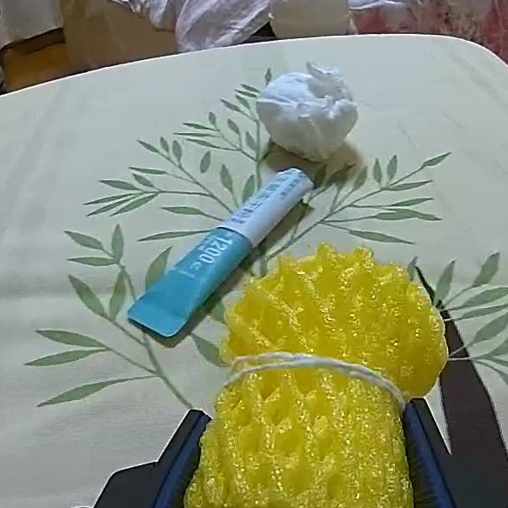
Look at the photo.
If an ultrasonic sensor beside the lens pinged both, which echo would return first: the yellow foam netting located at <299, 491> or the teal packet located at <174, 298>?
the yellow foam netting
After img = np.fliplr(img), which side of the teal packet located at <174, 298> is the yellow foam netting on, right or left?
left
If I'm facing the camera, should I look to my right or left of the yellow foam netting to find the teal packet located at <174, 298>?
right
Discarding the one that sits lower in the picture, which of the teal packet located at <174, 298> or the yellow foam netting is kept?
the teal packet
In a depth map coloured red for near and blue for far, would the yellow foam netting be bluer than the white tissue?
no
